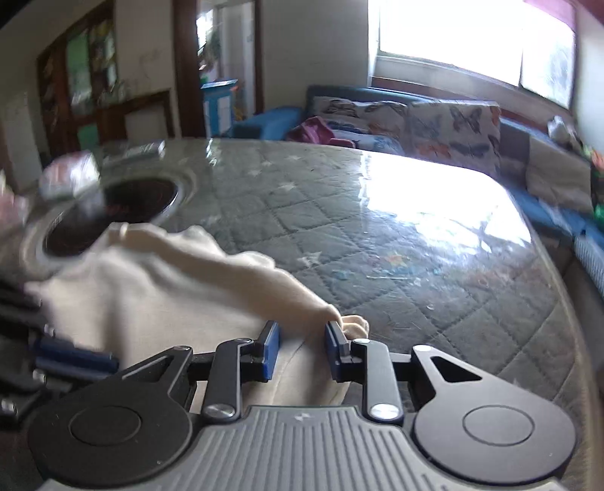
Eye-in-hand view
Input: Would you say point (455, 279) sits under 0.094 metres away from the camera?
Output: Nope.
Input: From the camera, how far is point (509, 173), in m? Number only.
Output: 1.410
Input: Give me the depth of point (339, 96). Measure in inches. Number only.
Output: 62.9
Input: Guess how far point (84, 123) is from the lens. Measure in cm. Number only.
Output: 155.0
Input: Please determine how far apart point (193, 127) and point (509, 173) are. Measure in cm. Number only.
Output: 265.6
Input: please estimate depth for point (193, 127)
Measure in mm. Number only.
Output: 2286
